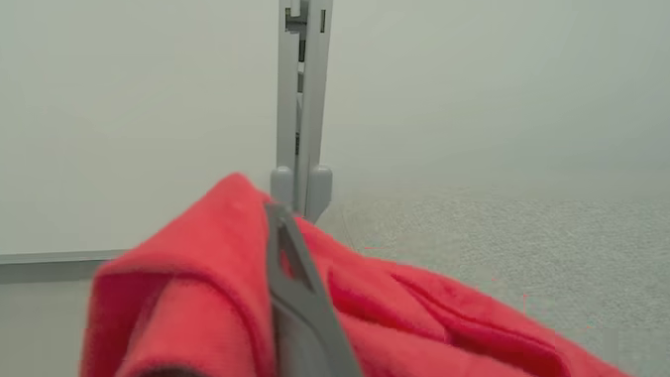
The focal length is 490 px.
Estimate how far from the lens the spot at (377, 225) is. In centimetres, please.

I'd say 49.4 cm.

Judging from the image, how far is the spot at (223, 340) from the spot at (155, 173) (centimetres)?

Estimated: 78.4 cm.

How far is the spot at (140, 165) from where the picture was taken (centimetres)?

Roughly 78.2 cm.

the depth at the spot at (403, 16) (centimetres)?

Estimated at 78.1 cm.

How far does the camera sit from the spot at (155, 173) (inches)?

About 31.3 in from the camera.

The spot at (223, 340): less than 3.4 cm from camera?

no

